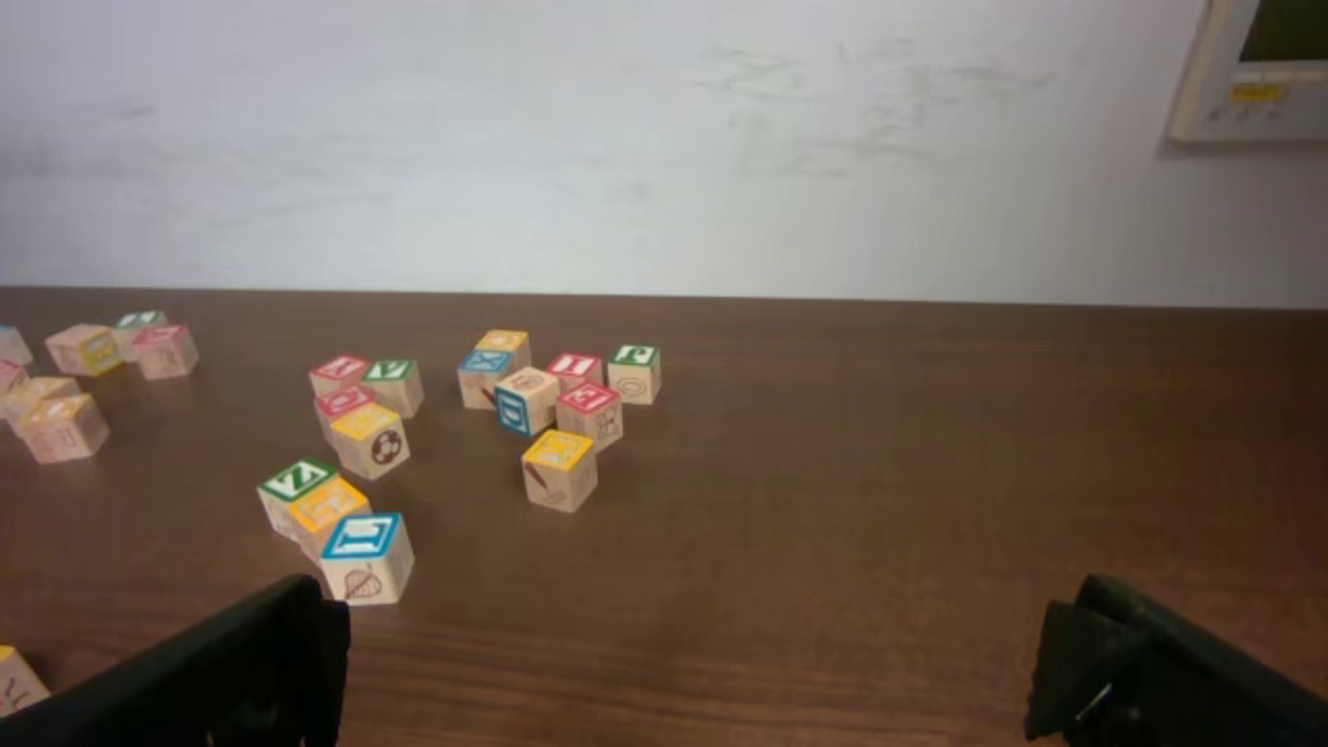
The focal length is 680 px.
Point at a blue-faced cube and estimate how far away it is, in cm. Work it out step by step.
Pixel: (366, 561)
Edges: (320, 559), (413, 559)
Size in pixels = 413 − 320 = 93 px
Actual size ≈ 4.1 cm
Distance = focal length × actual size ÷ size in pixels = 680 × 4.1 ÷ 93 = 30.0 cm
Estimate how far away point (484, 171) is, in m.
0.594
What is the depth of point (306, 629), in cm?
8.3
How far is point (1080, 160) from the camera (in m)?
0.536
